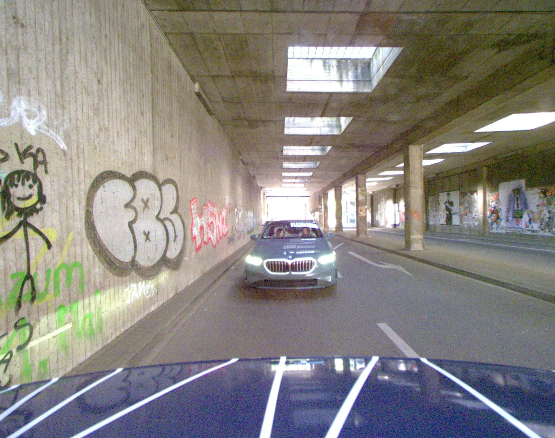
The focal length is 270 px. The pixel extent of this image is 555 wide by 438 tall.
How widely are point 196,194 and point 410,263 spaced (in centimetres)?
712

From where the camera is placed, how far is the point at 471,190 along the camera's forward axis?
18.9 m

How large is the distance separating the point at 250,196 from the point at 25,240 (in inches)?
665

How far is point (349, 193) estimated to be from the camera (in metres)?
40.5

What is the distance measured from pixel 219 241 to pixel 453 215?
19418 millimetres

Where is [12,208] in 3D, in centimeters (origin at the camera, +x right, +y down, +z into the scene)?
(-212, -9, 223)

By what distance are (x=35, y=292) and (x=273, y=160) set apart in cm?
1384

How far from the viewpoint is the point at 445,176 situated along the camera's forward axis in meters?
21.5

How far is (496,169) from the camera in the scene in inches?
653

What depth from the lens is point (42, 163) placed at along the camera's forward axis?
2.51 metres

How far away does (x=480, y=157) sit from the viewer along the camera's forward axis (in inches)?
628

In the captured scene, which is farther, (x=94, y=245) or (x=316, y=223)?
(x=316, y=223)

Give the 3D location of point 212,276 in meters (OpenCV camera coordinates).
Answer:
(-1.84, 1.63, 7.81)

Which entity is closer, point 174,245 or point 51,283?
point 51,283

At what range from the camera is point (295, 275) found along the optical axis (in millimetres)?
4969

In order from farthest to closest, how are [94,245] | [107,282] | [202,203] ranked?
[202,203] > [107,282] > [94,245]

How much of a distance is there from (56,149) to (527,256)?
13856 mm

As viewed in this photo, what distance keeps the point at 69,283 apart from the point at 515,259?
40.2ft

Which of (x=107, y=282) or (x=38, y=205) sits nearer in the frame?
(x=38, y=205)

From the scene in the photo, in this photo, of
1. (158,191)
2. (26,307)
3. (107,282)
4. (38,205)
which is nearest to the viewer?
(26,307)

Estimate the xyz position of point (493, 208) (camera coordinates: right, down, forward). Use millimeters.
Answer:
(13583, -677, 16804)

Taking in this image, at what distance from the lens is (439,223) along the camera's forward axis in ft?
75.0

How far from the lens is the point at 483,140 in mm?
11926
